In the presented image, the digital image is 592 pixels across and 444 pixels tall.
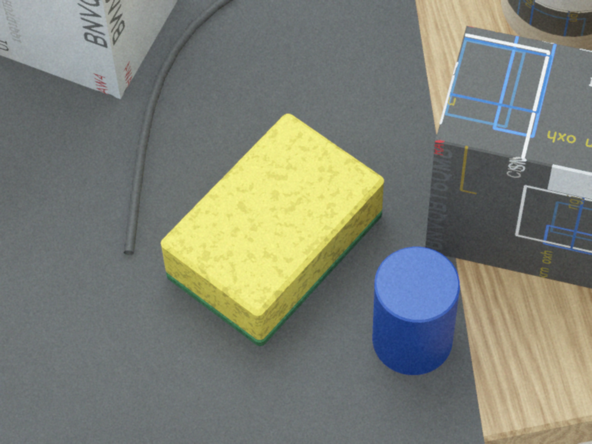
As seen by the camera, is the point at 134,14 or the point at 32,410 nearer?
the point at 32,410

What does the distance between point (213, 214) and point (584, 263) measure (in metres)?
0.17

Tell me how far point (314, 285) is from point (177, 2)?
18.2 centimetres

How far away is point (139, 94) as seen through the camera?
91.8cm

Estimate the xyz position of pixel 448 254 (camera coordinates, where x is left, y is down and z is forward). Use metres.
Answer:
(-0.072, 0.015, 0.866)

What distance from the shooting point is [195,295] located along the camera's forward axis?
85.5 cm

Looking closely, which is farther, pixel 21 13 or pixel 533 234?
pixel 21 13

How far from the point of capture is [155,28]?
3.045 ft

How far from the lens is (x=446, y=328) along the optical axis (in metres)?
0.81

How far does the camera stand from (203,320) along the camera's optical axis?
2.805ft

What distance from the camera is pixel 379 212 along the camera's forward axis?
0.87m

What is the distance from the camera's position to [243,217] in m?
0.84

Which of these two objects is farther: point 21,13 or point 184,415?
point 21,13

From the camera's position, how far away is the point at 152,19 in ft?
3.02

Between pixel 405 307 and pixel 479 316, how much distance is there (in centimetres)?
7.2

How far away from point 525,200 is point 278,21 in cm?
19.6

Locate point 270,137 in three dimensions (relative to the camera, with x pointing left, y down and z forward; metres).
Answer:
(0.012, -0.040, 0.863)

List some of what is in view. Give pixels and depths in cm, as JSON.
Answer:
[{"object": "cylinder", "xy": [414, 310], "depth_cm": 79.2}]
